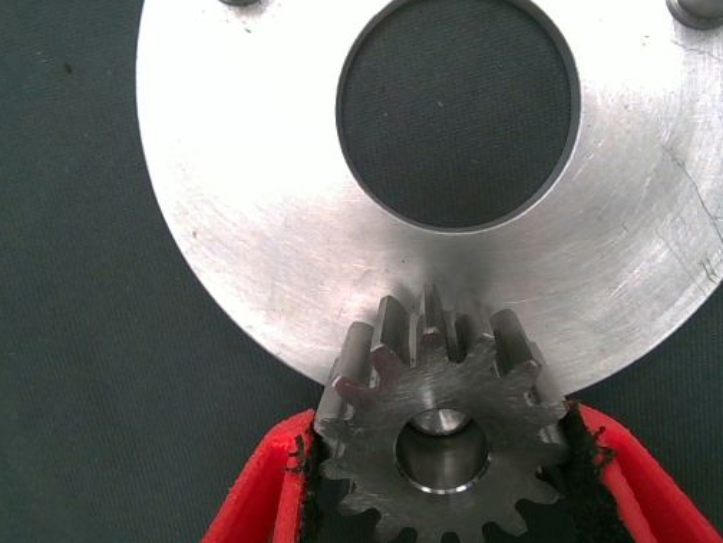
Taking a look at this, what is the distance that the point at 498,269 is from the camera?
0.120 metres

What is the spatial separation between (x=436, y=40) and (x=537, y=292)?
57 mm

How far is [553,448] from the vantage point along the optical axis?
0.275 feet

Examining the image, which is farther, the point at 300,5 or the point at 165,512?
the point at 165,512

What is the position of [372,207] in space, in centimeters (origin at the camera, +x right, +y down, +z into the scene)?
(0.2, -1.4, 11.9)

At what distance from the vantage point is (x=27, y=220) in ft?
0.436

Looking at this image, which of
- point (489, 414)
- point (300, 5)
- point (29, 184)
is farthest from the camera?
point (29, 184)

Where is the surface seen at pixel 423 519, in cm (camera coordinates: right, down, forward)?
(1.0, 4.1, 9.0)

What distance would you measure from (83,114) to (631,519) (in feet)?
0.429

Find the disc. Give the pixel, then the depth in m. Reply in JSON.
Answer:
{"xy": [258, 216], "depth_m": 0.121}

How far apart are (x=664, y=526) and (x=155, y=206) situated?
0.116 meters

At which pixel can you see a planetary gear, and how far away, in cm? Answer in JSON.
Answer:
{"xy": [502, 372], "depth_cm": 8.2}

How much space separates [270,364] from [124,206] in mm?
49

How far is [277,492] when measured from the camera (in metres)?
0.083

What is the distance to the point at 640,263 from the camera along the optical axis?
0.117 m

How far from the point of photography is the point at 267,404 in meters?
0.137

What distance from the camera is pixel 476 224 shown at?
12.3 centimetres

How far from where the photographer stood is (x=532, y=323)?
121 millimetres

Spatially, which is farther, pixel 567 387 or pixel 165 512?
pixel 165 512
